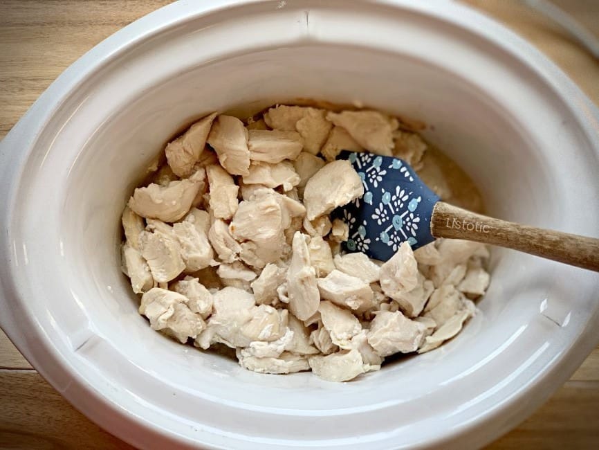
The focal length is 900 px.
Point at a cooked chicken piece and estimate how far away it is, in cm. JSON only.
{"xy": [301, 280], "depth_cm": 51.4}
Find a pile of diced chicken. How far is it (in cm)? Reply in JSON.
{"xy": [286, 247], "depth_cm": 54.3}
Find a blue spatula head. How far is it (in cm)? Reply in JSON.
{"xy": [386, 207], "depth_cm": 53.8}
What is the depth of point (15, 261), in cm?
45.7
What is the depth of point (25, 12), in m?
0.527
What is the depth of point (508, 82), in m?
0.488
